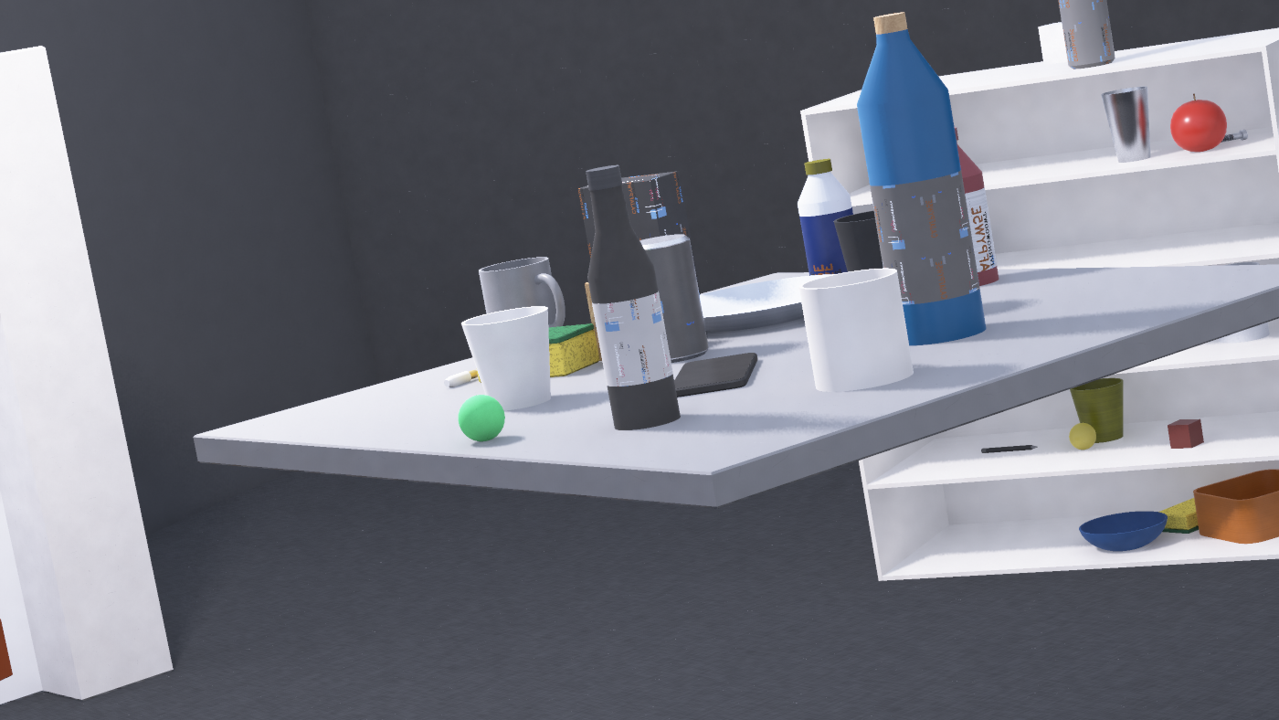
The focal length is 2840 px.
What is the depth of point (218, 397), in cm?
635.2
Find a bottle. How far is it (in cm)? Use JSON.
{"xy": [918, 189], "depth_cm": 266.6}
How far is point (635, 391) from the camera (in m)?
2.506
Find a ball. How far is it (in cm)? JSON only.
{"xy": [481, 418], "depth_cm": 256.8}
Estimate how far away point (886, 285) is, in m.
2.513
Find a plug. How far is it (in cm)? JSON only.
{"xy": [460, 378], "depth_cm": 295.7}
